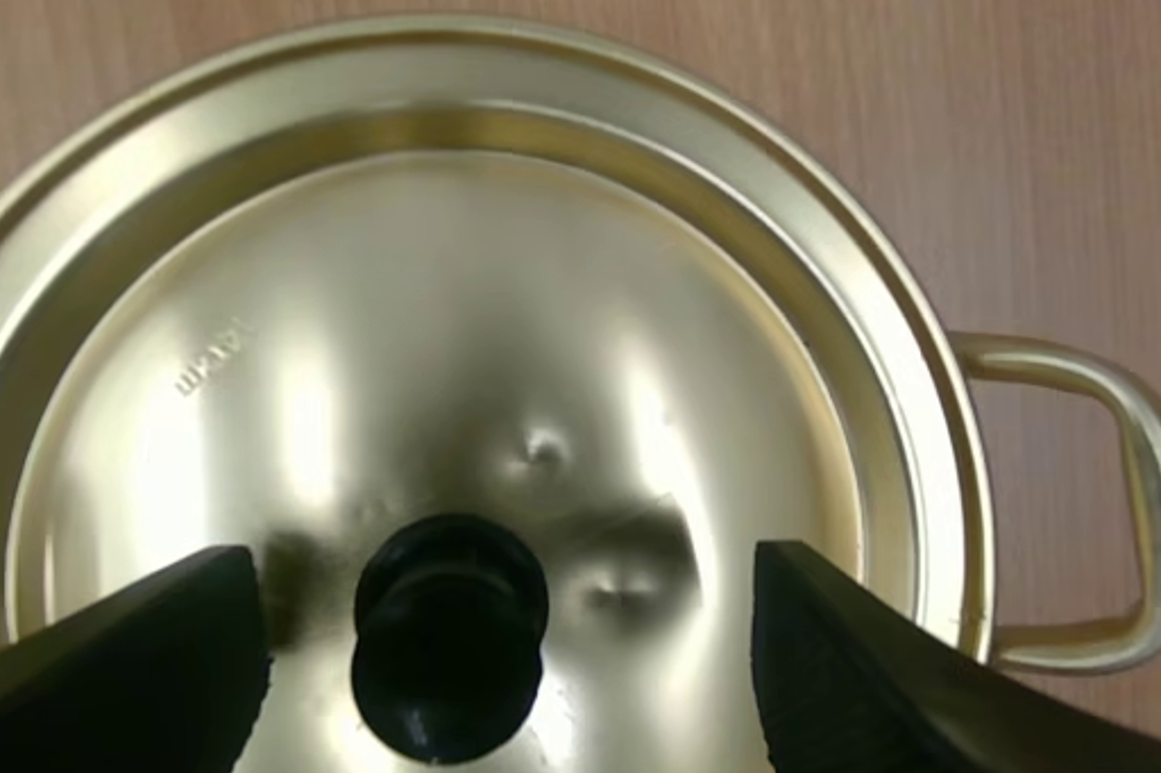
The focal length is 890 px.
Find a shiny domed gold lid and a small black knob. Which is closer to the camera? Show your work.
Shiny domed gold lid: at (429, 357), depth ≈ 13.9 cm
Small black knob: at (452, 633), depth ≈ 11.3 cm
Depths: 11.3 < 13.9
Closer to the camera: small black knob
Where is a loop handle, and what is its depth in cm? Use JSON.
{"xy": [1139, 493], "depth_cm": 12.8}
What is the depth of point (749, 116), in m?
0.14
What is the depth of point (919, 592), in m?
0.15
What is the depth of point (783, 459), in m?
0.15
